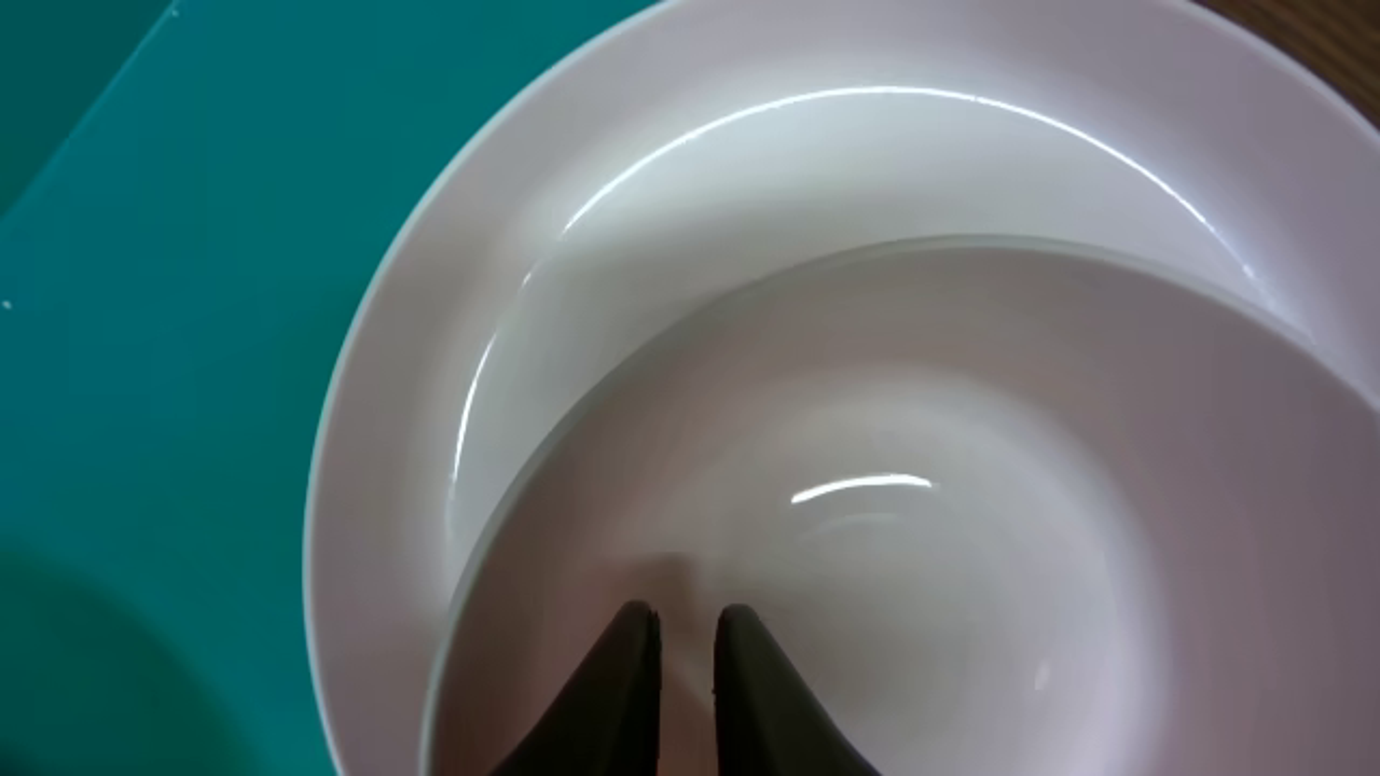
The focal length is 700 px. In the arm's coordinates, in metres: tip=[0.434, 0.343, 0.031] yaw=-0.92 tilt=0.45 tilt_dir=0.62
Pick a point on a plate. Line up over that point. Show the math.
Plate: pixel (693, 162)
Going straight down, the gripper lands at: (681, 589)
Gap right in the picture ≈ 0.001 m
Gap up in the picture ≈ 0.072 m
Picture right, in the arm's axes = (cos(yaw), sin(yaw)) = (cos(-0.92), sin(-0.92)) = (0.606, -0.796)
Picture up, in the arm's axes = (-sin(yaw), cos(yaw)) = (0.796, 0.606)
Move = gap right · picture right + gap up · picture up = 0.001 · (0.606, -0.796) + 0.072 · (0.796, 0.606) = (0.058, 0.043) m
Goal = tip + move = (0.434, 0.343) + (0.058, 0.043) = (0.492, 0.386) m
Distance to move = √(0.058² + 0.043²) = 0.072 m
Lined up before moving (within 0.02 m)? 0.072 ≥ 0.02, so no
